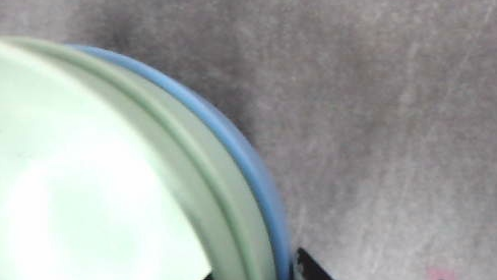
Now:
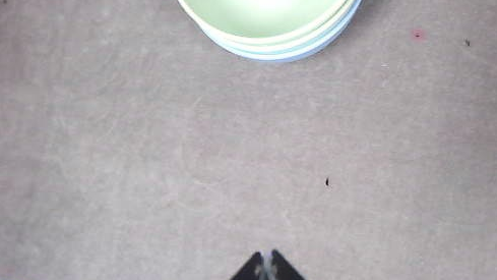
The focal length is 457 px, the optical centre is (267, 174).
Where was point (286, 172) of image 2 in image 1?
out of view
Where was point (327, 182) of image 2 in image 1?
out of view
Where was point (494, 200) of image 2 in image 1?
out of view
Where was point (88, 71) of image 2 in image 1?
out of view
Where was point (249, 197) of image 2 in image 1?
out of view
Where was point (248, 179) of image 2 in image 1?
out of view
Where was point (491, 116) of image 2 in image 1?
out of view
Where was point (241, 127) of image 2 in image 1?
out of view
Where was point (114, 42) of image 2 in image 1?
out of view
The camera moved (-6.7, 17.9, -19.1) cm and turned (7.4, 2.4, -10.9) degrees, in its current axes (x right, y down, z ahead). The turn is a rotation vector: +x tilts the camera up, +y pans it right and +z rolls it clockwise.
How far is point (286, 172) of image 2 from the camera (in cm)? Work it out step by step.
In image 1: out of view, so can't triangulate
Depth ≈ 37.0 cm
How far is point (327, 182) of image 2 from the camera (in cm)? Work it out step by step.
In image 1: out of view, so can't triangulate
Depth ≈ 36.3 cm
